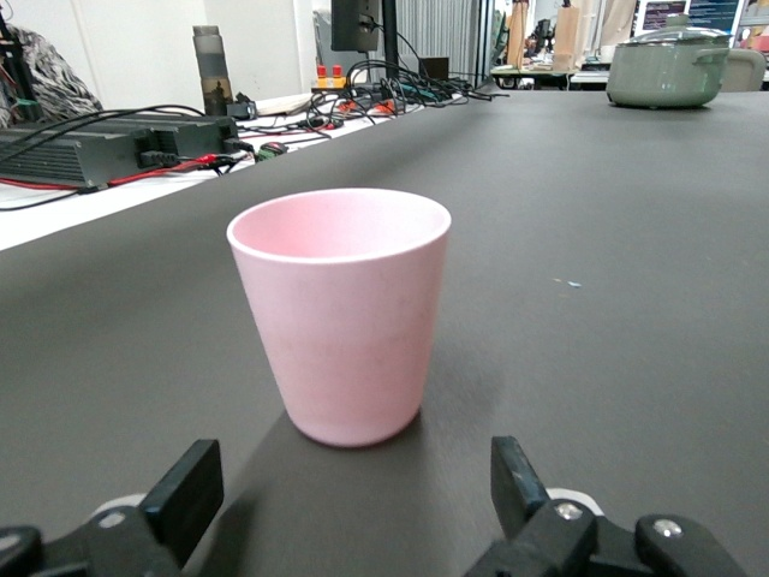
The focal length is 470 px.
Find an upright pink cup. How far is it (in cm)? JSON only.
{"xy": [341, 314], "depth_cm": 13.7}
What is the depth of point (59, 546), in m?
0.10
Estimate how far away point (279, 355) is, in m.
0.16
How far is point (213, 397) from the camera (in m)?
0.20
